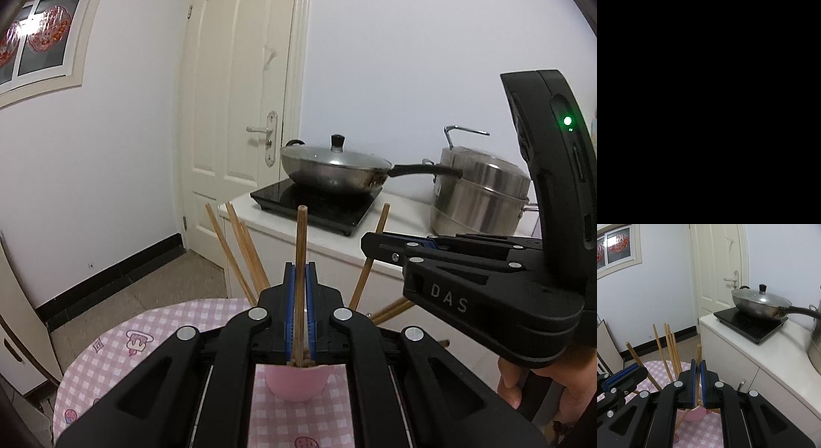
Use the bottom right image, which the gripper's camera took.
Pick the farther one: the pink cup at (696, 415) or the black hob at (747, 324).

the black hob

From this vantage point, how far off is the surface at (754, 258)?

about 0.614 metres

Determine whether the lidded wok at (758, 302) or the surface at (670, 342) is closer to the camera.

the surface at (670, 342)

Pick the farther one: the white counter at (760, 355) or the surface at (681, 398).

the white counter at (760, 355)

